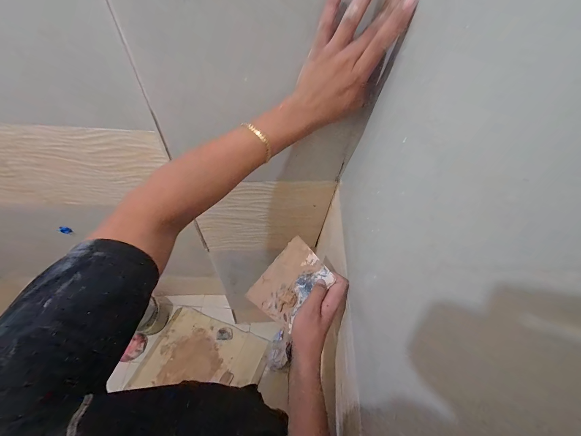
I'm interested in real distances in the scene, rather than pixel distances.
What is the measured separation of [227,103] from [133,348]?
54.89 inches

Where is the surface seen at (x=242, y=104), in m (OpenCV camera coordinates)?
(-0.101, -0.242, 0.525)

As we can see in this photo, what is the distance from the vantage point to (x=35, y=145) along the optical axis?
2.106 ft

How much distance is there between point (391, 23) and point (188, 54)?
31.4 cm

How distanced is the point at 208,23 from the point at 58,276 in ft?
1.37

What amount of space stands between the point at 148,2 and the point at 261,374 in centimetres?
144.9

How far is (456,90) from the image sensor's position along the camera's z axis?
51.3cm

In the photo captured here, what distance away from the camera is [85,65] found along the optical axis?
684mm

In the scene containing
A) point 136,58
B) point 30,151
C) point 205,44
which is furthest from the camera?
point 30,151

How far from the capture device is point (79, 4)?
573 mm

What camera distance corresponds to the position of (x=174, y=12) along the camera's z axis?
1.156ft

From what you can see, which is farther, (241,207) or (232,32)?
(241,207)

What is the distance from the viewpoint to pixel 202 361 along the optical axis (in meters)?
1.31

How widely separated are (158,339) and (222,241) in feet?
3.37

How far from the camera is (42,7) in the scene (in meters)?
0.52

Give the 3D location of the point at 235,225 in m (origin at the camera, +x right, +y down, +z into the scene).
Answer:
(-0.144, 0.019, 0.644)

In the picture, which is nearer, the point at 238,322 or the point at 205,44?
the point at 205,44

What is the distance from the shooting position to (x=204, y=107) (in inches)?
18.55

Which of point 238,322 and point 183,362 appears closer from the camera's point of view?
point 183,362

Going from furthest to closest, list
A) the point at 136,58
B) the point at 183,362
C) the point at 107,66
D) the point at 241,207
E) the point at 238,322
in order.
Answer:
the point at 238,322 > the point at 183,362 > the point at 107,66 > the point at 241,207 > the point at 136,58

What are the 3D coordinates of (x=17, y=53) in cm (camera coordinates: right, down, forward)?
(-60.9, -36.7, 55.1)

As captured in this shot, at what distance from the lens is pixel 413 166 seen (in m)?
0.58

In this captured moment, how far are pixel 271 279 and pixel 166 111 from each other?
0.33 meters
